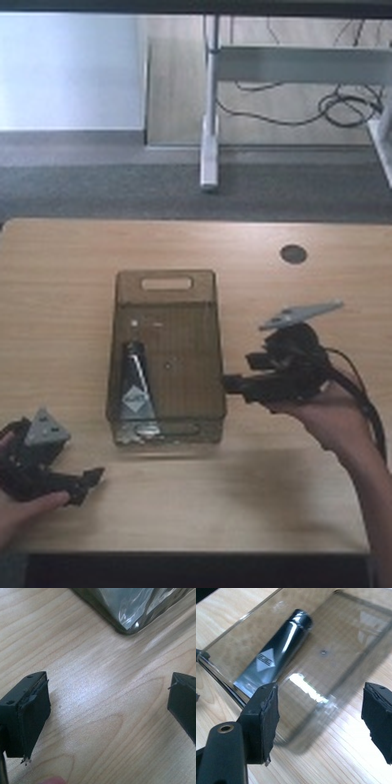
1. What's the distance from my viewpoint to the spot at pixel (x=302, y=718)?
22.9 cm.
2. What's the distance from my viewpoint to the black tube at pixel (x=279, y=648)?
25.5 cm.
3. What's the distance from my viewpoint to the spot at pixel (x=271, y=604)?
24.5 cm.
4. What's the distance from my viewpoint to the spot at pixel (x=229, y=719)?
25.5 cm.
